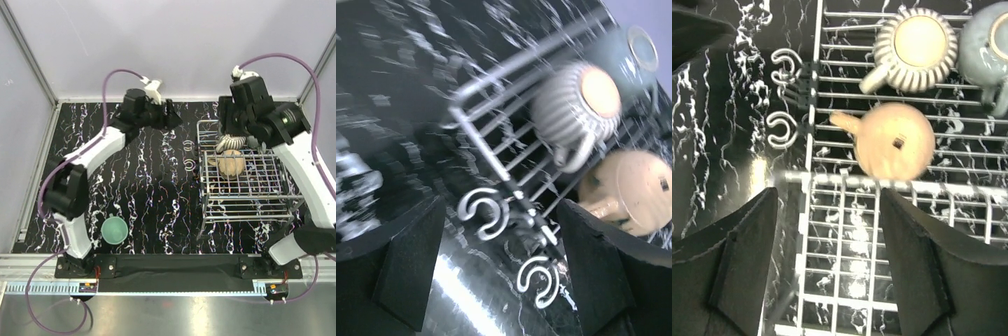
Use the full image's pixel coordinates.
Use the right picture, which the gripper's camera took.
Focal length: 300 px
Q: how far ahead along the gripper direction is the grey-green cup located at (x=1007, y=37)
[mm]
A: 231
Q: Would lining up on the tan cup located at (x=896, y=140) mean heading right? Write 1 for yes and 0 for no.
A: 1
Q: How far does the TCP still need to travel forward to reach the level of the tan cup located at (x=896, y=140)? [mm]
A: 151
Q: how far till the fingertips are even with the cream ribbed cup located at (x=918, y=40)
[mm]
A: 244
Q: Find the left/right offset of the cream ribbed cup located at (x=918, y=40) relative to the tips of the gripper. [mm] Use signs: + is right.
A: 104
